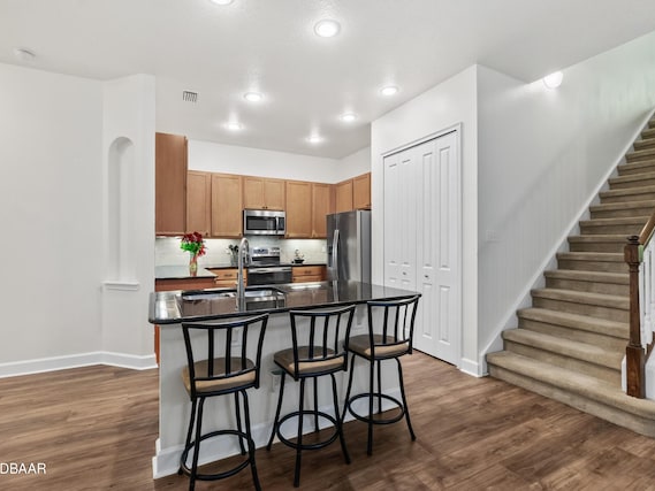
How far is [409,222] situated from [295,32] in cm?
226

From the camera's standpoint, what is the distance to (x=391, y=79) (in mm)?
3426

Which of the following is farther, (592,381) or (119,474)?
(592,381)

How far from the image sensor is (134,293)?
3.34 meters

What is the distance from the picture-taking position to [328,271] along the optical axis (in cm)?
531

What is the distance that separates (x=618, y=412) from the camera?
2370mm

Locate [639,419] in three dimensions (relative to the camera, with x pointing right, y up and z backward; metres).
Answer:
(2.05, -1.15, -2.26)

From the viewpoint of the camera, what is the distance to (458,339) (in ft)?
11.0

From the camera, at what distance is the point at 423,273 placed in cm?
376

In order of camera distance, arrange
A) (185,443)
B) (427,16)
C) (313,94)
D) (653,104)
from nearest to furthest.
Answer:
(185,443) < (427,16) < (313,94) < (653,104)

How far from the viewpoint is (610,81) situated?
427 cm

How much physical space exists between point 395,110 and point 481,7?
1.75 meters

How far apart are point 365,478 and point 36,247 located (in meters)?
3.54

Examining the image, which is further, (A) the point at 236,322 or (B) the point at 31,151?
(B) the point at 31,151

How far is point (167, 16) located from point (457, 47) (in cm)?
232

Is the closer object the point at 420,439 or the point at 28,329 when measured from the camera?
the point at 420,439

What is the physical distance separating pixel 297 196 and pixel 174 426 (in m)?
4.61

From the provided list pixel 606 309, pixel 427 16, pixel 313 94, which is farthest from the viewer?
pixel 313 94

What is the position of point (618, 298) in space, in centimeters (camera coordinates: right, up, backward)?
(258, -47, -304)

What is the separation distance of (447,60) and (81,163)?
12.1ft

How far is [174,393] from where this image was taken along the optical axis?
6.09 feet

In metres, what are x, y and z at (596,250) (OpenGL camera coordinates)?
(2.98, -0.05, -3.78)

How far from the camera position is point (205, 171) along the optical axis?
5.39 metres
